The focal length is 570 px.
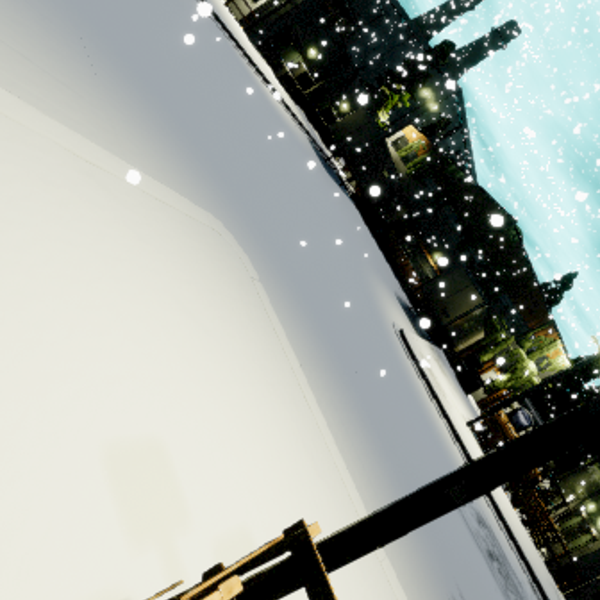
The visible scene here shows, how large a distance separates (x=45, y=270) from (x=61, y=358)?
746 millimetres

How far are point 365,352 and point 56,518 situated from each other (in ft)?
41.7

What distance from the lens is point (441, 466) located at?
679 inches

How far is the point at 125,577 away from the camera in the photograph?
3.77m

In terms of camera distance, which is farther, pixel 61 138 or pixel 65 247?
pixel 61 138

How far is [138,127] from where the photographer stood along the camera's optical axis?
873 cm

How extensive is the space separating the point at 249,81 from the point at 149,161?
1770cm

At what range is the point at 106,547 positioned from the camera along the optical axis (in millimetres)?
3735

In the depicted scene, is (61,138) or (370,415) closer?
(61,138)

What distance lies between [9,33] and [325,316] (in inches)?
355

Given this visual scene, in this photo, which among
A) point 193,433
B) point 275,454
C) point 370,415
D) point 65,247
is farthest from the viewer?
point 370,415

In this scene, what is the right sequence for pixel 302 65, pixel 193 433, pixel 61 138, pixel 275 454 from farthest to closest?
1. pixel 302 65
2. pixel 275 454
3. pixel 61 138
4. pixel 193 433

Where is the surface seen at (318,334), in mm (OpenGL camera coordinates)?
(423, -656, -12249)

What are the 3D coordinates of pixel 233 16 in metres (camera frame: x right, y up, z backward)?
(-3.83, 16.34, -31.09)

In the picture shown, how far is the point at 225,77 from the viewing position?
19044 millimetres

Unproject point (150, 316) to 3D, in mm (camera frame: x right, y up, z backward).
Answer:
(-1412, -124, -5604)

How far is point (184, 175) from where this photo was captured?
9601mm

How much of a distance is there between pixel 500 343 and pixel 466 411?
15.4 m

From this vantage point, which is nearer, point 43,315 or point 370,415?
point 43,315

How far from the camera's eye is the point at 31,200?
4.73 metres

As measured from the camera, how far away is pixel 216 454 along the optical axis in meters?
5.45

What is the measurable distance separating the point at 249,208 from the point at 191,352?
697 centimetres

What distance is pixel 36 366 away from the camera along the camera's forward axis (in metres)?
3.92
